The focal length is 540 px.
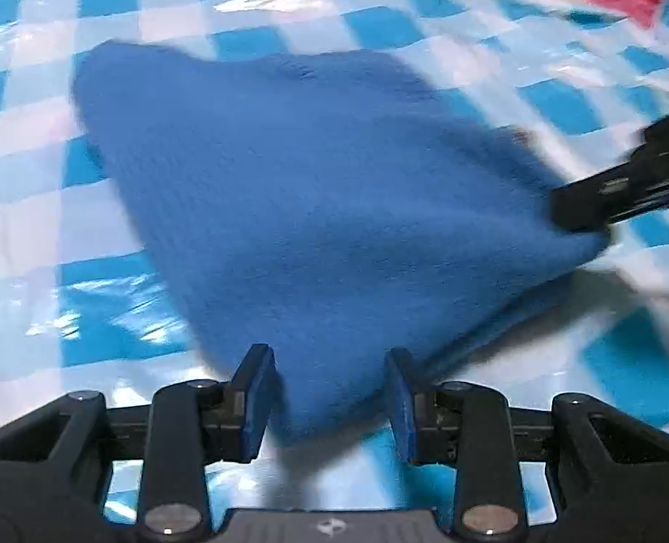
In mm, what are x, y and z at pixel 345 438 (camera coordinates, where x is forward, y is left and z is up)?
(188, -4, -60)

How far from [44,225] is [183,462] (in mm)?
217

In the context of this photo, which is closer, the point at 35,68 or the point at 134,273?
the point at 134,273

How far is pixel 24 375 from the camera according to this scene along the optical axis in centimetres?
19.2

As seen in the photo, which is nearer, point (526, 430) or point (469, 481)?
point (469, 481)

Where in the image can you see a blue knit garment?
(326, 194)

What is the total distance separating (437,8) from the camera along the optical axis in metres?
0.49

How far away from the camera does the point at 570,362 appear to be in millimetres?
220

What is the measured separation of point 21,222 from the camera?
24.6 cm

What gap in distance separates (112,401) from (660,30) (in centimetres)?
74.4

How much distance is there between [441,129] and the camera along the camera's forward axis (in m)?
0.23

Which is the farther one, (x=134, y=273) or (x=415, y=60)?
(x=415, y=60)

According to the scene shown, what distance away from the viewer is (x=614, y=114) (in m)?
0.37

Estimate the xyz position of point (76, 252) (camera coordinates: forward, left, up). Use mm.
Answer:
(235, 122, 8)

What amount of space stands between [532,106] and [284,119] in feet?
0.69

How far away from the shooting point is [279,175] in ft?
0.70

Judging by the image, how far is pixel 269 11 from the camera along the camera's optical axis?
0.41 meters

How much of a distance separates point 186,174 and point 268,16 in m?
0.25
